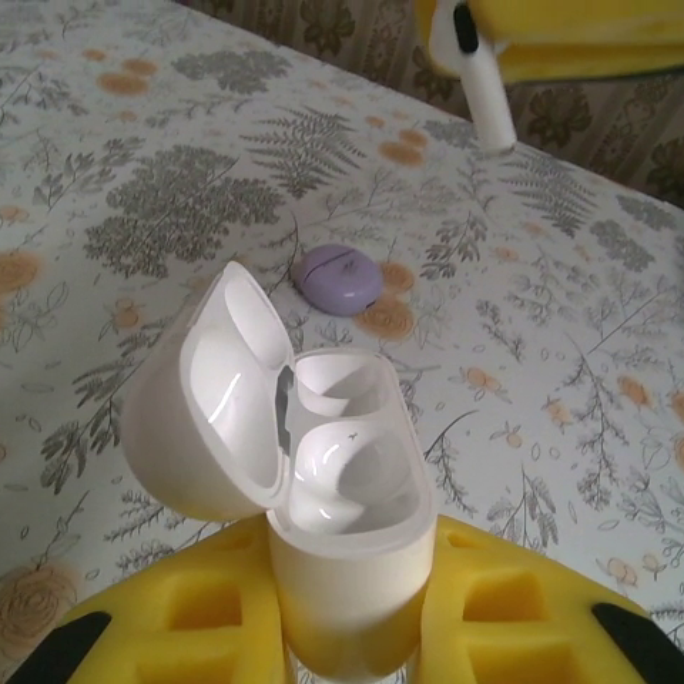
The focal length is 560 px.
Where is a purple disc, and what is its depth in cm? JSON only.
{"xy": [337, 275], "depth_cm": 31.5}
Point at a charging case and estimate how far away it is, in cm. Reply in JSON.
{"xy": [342, 492], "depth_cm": 7.3}
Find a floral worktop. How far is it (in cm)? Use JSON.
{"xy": [50, 185], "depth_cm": 33.9}
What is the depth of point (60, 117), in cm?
39.4
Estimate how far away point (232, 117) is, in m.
0.458
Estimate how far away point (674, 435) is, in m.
0.320
